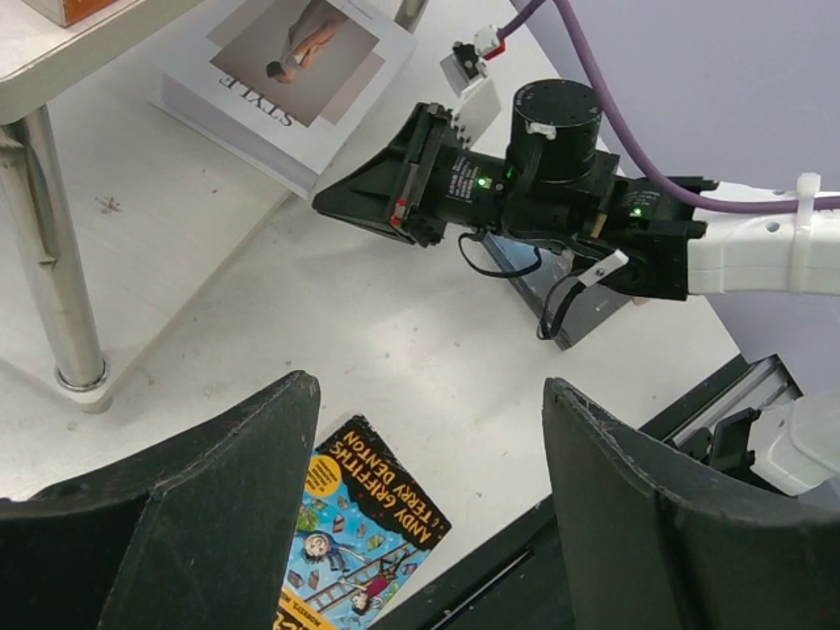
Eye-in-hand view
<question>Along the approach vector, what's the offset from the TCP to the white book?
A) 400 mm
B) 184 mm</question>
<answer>A</answer>
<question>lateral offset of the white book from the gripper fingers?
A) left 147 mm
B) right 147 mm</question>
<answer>A</answer>
